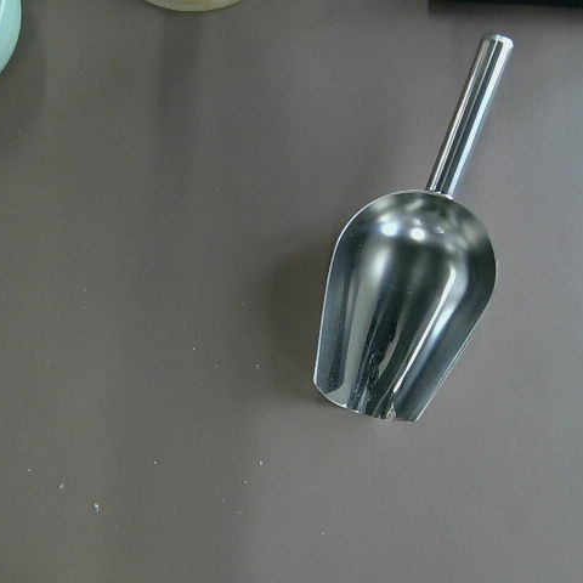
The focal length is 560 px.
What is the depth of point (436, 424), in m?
0.37
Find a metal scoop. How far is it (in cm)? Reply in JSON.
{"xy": [412, 264], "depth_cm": 34.4}
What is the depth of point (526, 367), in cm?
36.5
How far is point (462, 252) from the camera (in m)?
0.33
